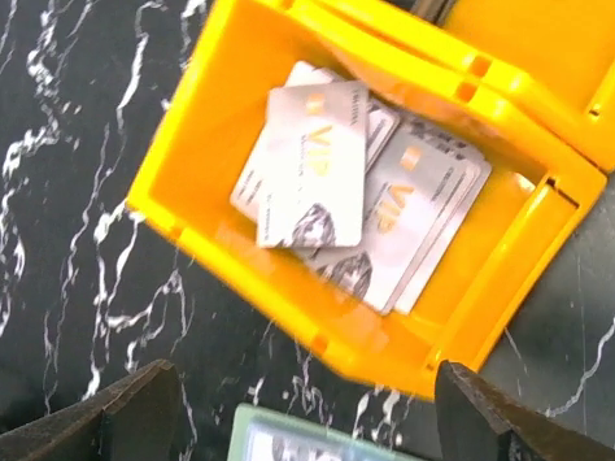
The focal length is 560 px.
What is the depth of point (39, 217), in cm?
41.2
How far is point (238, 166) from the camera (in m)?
0.306
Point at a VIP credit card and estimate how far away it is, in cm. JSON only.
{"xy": [314, 152], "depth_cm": 28.6}
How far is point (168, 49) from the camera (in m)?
0.355
